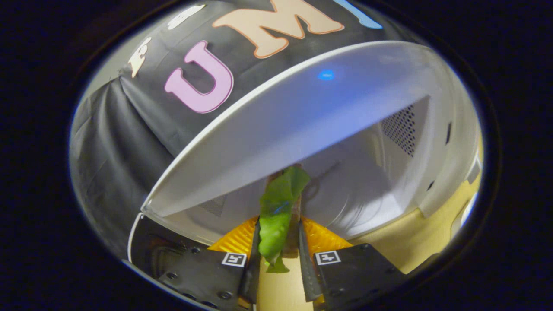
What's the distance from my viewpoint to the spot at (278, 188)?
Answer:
I'd say 120 millimetres.
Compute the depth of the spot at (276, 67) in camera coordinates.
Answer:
It's about 345 millimetres away.
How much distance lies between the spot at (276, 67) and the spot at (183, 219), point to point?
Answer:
485 millimetres or so.
